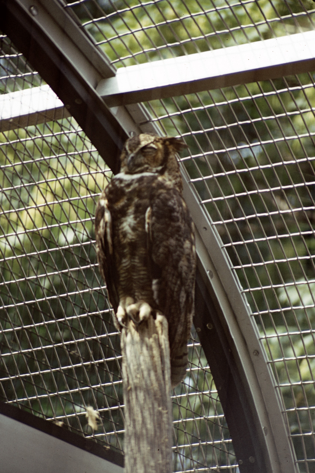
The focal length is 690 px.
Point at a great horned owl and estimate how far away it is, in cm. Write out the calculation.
Location: (148, 241)
Opposite edges: (138, 136), (173, 385)
Span in pixels = √((173 - 138)² + (385 - 136)²) = 251 px
Real span ≈ 52.0 cm
Distance from the camera = focal length × real span / span in pixels = 690 × 52.0 / 251 = 142.9 cm
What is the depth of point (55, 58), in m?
1.540
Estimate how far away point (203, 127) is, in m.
1.632
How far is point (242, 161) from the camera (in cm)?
164.7
